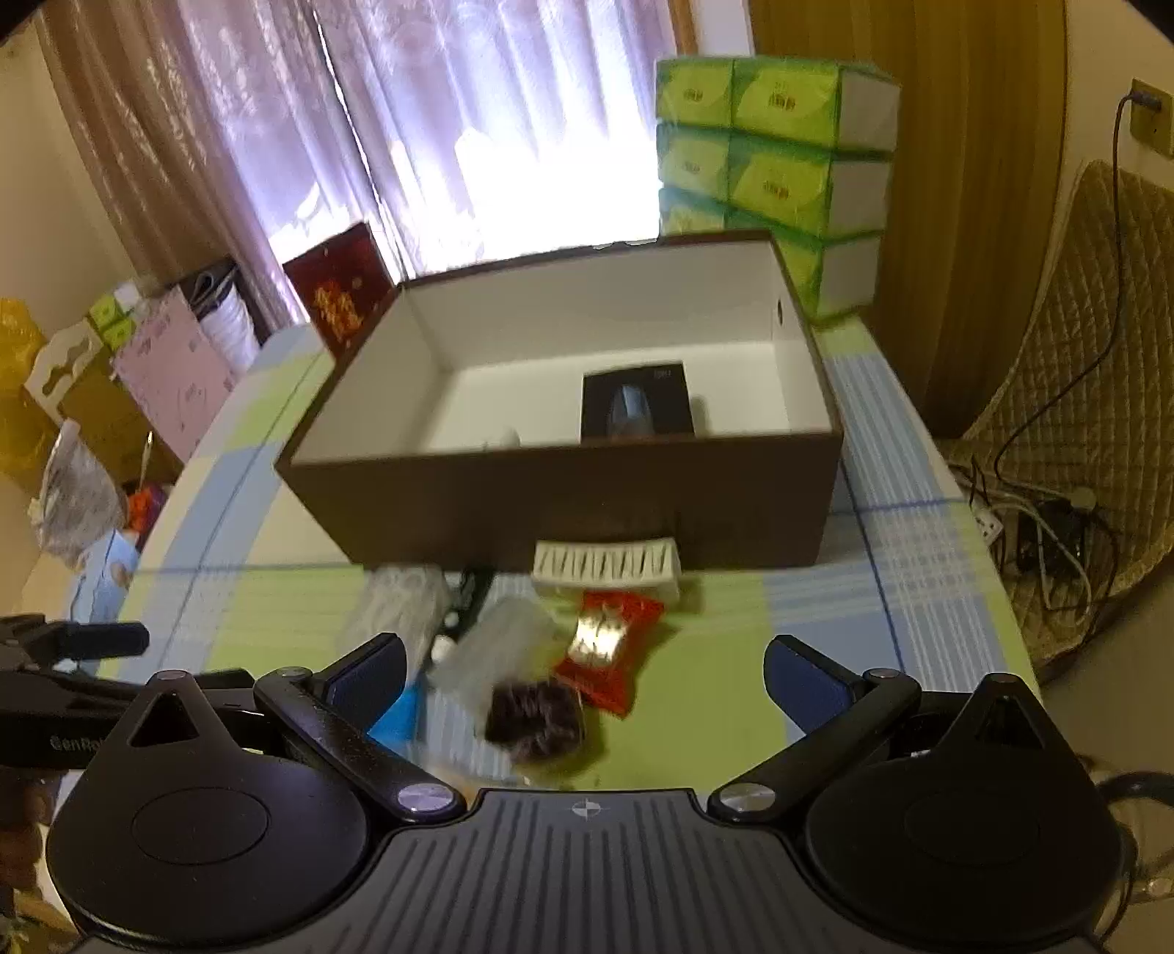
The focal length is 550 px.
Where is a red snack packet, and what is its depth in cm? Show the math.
Pixel: (601, 660)
Edges: (589, 700), (624, 592)
Span in the image = √((624 - 589)² + (700 - 592)²) = 114 px
Real span ≈ 6.5 cm
Depth = focal length × real span / span in the image = 550 × 6.5 / 114 = 31.4 cm
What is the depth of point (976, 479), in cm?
68.5
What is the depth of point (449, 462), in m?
0.289
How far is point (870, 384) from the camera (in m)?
0.418
